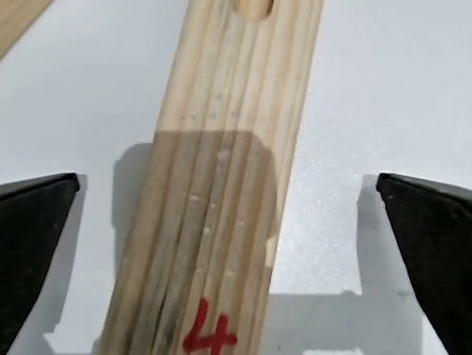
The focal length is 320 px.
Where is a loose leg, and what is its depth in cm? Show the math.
Position in the image: (249, 48)
Opposite edges: (155, 131), (292, 157)
Apparent size = √((292 - 155)² + (157 - 131)²) = 139 px
Actual size ≈ 4.0 cm
Depth = focal length × actual size / apparent size = 320 × 4.0 / 139 = 9.2 cm
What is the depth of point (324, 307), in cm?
10.1
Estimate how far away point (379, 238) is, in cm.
10.5
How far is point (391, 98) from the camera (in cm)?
11.0
